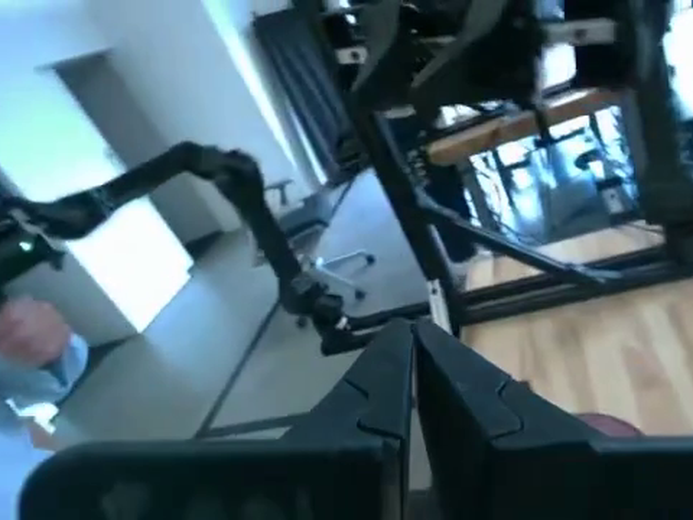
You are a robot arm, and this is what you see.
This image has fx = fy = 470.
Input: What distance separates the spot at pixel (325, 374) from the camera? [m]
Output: Approximately 2.57 m
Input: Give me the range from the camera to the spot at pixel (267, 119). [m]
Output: Approximately 4.54 m
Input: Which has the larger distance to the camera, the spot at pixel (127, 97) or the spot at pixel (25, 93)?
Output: The spot at pixel (127, 97)
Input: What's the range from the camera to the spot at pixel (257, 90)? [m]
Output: Approximately 4.49 m
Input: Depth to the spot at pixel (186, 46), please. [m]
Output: Approximately 4.27 m
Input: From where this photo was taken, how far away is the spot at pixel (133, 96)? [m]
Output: Approximately 4.48 m
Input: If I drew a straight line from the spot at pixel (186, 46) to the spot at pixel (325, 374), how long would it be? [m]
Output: Approximately 3.31 m
